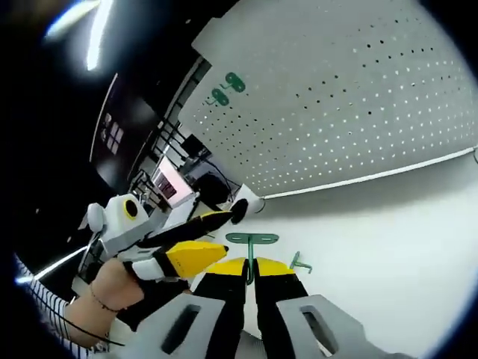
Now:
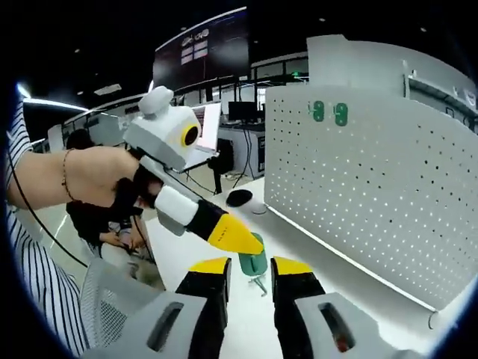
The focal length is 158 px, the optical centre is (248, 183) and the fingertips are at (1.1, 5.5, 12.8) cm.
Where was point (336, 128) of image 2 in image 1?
[242, 94]
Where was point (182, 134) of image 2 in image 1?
[125, 214]
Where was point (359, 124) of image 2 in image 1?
[253, 74]
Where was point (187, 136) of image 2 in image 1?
[129, 211]
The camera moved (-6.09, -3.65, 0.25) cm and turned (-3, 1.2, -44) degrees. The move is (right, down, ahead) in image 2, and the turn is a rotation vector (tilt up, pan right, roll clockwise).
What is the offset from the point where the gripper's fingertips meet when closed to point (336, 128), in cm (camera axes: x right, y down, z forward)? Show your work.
In image 1: (242, 94)
Lens distortion: too large to triangulate
Depth ≈ 26.0 cm
Right of the camera ≈ 17.1 cm
Down from the camera ≈ -10.8 cm
From the fingertips = (right, down, depth) - fingertips = (17.1, -10.8, 26.0) - (1.1, 5.5, 12.8) = (16.0, -16.3, 13.2) cm
Between the fingers? no
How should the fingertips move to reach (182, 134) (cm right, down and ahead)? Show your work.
In image 1: (125, 214)
Lens distortion: too large to triangulate
Depth ≈ 14.4 cm
Right of the camera ≈ -6.6 cm
Down from the camera ≈ -5.0 cm
From the fingertips = (right, down, depth) - fingertips = (-6.6, -5.0, 14.4) - (1.1, 5.5, 12.8) = (-7.7, -10.5, 1.6) cm
Between the fingers? no
